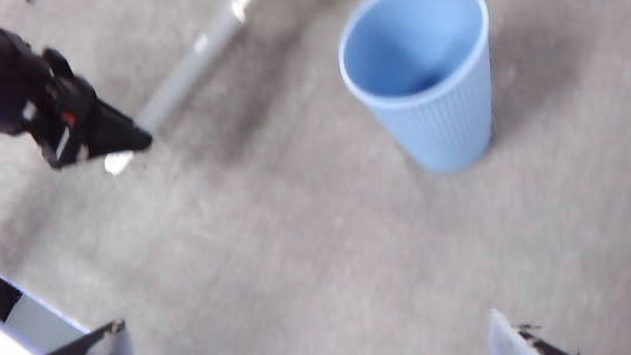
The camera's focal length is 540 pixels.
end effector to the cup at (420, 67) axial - 26.6 cm
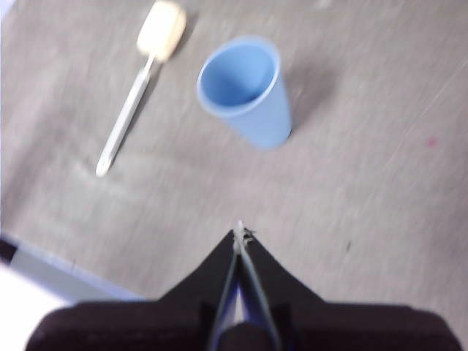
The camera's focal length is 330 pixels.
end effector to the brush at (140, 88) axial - 39.7 cm
